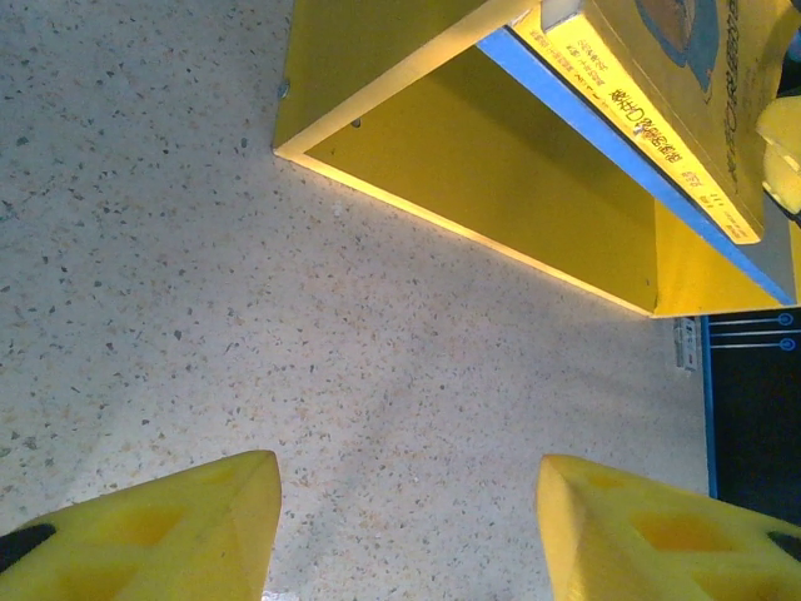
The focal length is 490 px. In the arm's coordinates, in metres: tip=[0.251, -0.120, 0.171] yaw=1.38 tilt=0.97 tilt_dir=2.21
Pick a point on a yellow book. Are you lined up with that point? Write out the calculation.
Yellow book: pixel (682, 74)
Where the gripper would land if it went straight down: (147, 428)
Gap right in the picture ~ 0.139 m
Gap up in the picture ~ 0.145 m
Picture right, in the arm's axes = (cos(yaw), sin(yaw)) = (cos(1.38), sin(1.38)) = (0.190, 0.982)
Picture up, in the arm's axes = (-sin(yaw), cos(yaw)) = (-0.982, 0.190)
Move = gap right * picture right + gap up * picture up = 0.139 * (0.190, 0.982) + 0.145 * (-0.982, 0.190) = (-0.116, 0.164) m
Goal = tip + move = (0.251, -0.120) + (-0.116, 0.164) = (0.135, 0.044) m
Length of the move = sqrt((-0.116)**2 + 0.164**2) = 0.201 m
Lined up (within 0.02 m)? 0.201 >= 0.02, so no
